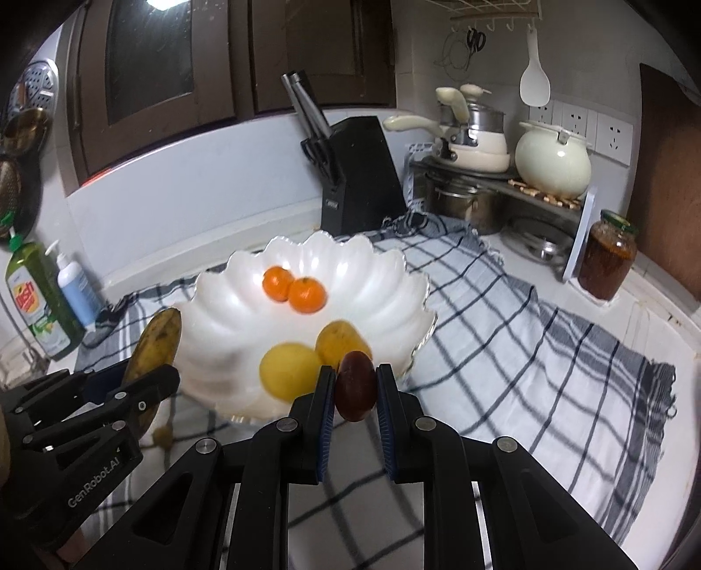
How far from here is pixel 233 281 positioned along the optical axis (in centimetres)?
34.0

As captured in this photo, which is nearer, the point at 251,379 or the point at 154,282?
the point at 251,379

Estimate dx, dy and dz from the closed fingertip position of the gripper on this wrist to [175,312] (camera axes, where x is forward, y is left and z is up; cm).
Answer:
(2.1, 11.9, 2.9)

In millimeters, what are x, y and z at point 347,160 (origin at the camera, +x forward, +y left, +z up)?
(406, 11, 234)

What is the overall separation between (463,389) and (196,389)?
0.815ft

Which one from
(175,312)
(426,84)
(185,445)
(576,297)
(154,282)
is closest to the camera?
(175,312)

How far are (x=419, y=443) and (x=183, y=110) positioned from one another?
564mm

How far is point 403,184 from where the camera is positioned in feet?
1.865

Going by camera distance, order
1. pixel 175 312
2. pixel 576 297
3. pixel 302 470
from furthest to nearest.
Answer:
pixel 576 297 → pixel 175 312 → pixel 302 470

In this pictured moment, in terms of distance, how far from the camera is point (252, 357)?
0.285 metres

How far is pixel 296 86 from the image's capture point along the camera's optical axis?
29.8cm

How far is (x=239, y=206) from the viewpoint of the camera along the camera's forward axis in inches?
18.47

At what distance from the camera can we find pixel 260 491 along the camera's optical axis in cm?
4.7

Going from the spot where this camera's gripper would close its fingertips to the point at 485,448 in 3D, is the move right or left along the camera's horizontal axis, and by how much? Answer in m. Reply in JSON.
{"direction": "right", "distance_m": 0.038}

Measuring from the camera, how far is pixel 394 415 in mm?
80

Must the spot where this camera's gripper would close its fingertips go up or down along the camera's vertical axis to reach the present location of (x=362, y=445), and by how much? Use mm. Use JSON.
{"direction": "down", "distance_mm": 87}

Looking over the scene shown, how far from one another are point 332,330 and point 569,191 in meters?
0.461

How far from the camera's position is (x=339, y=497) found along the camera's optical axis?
0.564 feet

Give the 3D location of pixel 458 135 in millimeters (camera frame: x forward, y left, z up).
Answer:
(425, -200, 320)

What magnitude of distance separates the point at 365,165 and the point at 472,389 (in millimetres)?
386

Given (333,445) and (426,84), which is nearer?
(333,445)

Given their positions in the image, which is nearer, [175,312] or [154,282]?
[175,312]

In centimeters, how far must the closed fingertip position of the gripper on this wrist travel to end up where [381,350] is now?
15.2

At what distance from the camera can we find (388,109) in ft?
1.810

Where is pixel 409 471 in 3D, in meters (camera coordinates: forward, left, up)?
(0.061, -0.015, -0.045)

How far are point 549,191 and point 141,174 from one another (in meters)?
0.720

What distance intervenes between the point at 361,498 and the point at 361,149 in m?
0.474
